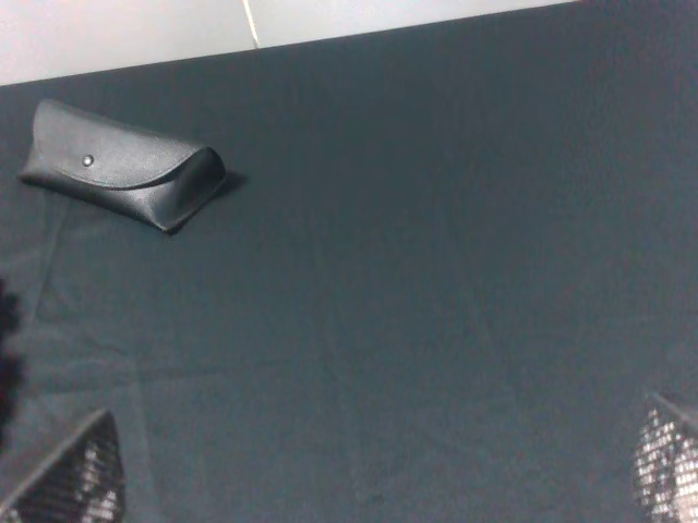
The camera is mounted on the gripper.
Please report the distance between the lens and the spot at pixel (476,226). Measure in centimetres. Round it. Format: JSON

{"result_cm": 46}

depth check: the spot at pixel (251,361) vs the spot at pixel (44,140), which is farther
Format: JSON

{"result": "spot at pixel (44,140)"}

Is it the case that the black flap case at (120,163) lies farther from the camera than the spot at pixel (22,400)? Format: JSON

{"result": true}

